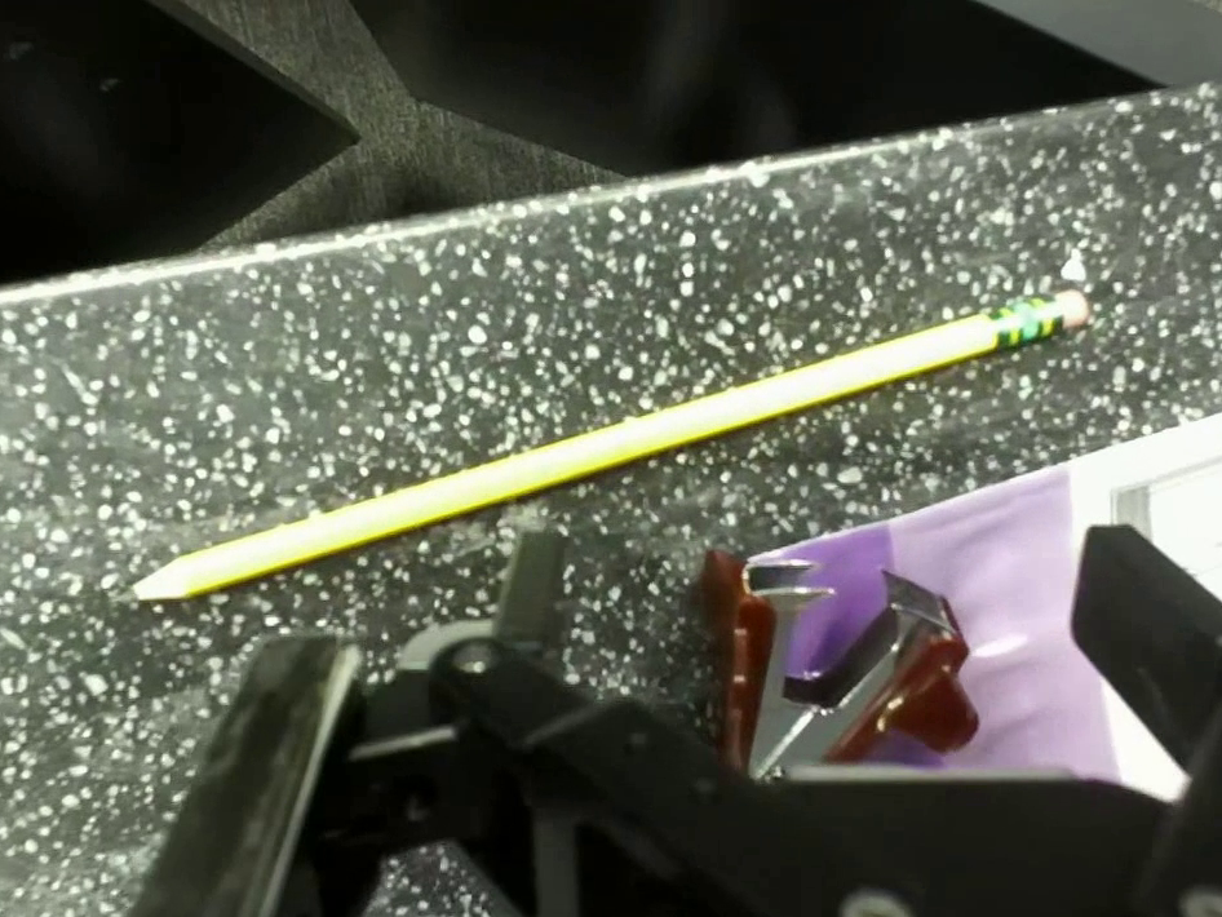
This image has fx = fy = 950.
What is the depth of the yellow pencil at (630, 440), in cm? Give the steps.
True size: about 19.1 cm
Opposite edges: (134, 592), (1087, 302)
Size in the image = sqrt((1087 - 134)^2 + (592 - 302)^2) = 996 px
Depth = focal length * true size / size in the image = 950 * 19.1 / 996 = 18.2 cm
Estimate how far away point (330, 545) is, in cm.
17.7
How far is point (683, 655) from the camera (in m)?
0.199
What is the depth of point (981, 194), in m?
0.185
